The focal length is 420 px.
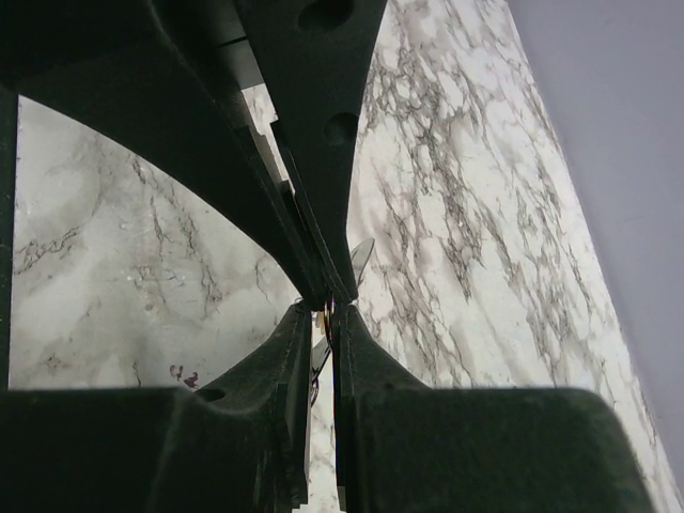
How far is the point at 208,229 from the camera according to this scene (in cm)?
30.6

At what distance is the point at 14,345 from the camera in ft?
0.73

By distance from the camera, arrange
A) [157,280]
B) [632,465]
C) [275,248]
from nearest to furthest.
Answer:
[632,465]
[275,248]
[157,280]

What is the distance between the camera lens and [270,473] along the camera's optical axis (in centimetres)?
6.0

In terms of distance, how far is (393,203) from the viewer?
1.385ft

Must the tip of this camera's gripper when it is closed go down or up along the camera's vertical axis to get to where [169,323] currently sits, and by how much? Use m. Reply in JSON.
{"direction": "down", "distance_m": 0.022}

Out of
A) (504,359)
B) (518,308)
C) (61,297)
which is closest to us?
(61,297)

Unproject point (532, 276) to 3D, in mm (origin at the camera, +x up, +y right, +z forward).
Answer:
(-21, 234, 521)

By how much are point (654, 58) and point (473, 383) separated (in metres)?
0.55

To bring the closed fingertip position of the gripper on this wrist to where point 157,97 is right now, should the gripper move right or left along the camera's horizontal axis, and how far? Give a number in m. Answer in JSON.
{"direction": "left", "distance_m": 0.023}

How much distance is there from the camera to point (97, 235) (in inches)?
10.38

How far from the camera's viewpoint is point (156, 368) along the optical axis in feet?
0.85

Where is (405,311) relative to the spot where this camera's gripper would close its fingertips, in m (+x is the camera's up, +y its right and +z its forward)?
(-0.028, 0.061, 0.237)

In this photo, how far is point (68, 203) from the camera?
26.0cm

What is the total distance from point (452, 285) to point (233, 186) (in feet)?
1.21

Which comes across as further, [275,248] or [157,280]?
[157,280]

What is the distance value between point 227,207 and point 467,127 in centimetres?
51.2

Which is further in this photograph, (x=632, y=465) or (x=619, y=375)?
(x=619, y=375)

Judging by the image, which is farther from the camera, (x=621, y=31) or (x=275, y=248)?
(x=621, y=31)

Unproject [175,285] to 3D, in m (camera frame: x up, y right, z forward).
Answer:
(-0.018, -0.114, 0.280)

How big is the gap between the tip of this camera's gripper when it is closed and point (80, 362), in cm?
17.5

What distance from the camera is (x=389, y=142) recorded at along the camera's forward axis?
1.473 feet

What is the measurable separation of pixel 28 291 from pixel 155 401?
26.0 cm

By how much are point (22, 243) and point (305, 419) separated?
23.2 cm

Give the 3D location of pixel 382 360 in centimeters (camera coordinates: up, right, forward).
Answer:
(-2.2, 0.8, 9.2)

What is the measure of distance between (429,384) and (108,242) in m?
0.28

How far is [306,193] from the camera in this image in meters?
0.10
